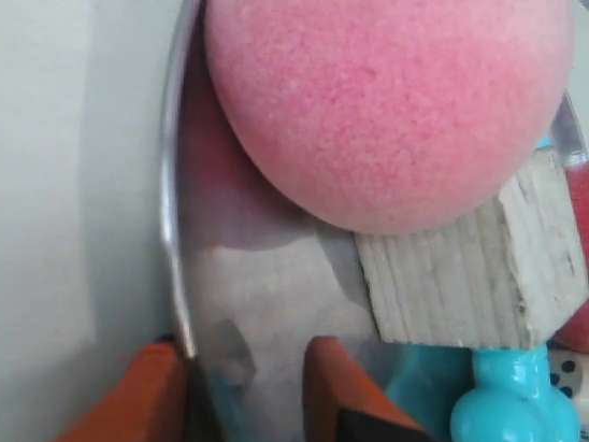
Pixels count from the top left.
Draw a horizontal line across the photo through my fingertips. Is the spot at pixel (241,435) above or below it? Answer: below
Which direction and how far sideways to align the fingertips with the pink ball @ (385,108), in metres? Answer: right: 0.023 m
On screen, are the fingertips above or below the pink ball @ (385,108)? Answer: below
